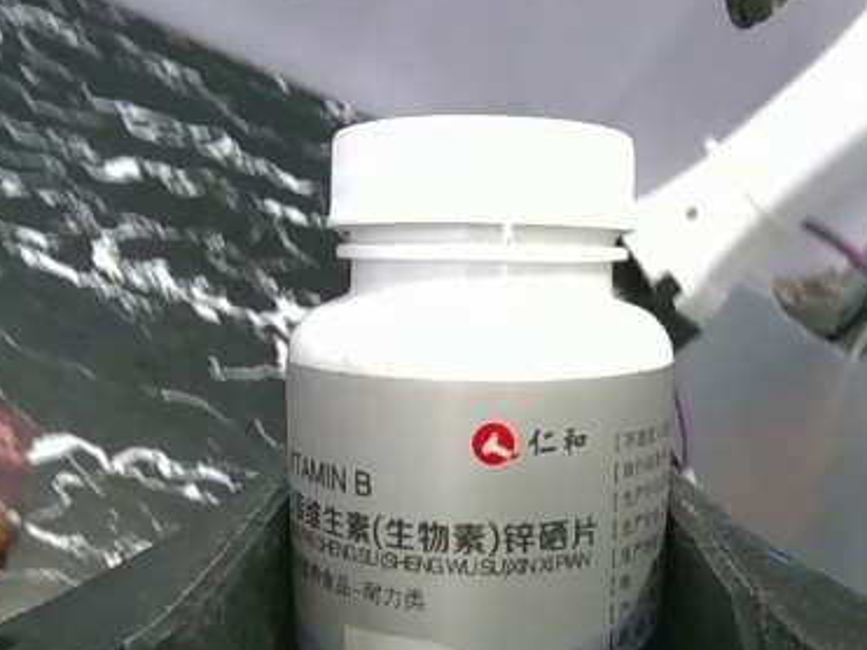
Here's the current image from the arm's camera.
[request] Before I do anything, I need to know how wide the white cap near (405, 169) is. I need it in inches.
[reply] 0.5 inches
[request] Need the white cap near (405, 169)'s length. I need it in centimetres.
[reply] 3.6 centimetres
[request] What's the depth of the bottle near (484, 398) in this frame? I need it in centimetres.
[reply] 9.7 centimetres
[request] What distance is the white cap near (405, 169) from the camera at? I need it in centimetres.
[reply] 10.3 centimetres
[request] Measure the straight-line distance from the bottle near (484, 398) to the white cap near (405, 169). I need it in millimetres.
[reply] 28 millimetres
